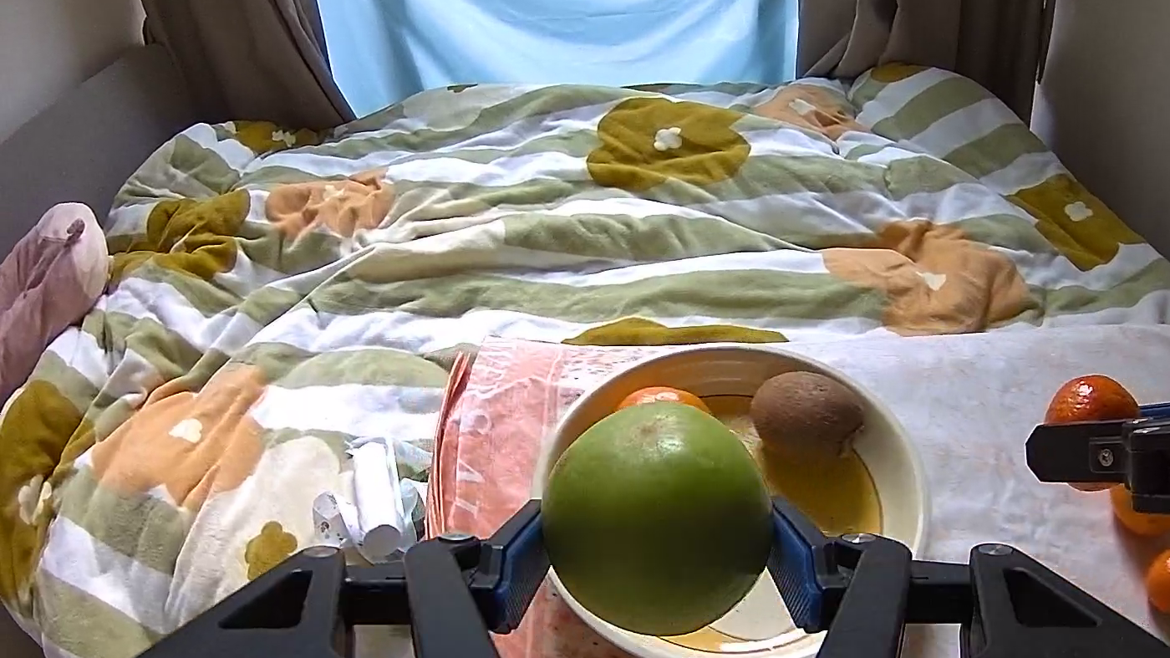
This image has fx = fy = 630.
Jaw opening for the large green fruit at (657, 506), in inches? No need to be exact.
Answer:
2
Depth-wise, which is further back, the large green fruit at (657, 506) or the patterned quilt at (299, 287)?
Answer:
patterned quilt
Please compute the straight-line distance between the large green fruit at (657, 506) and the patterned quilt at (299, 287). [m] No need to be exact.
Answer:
0.88
